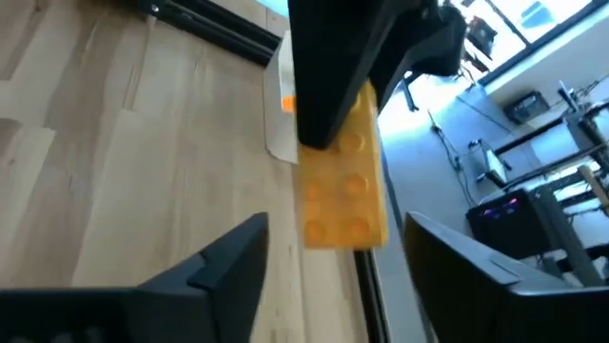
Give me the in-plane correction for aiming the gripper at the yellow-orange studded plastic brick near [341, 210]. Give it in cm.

0.0 to the right, 0.7 up

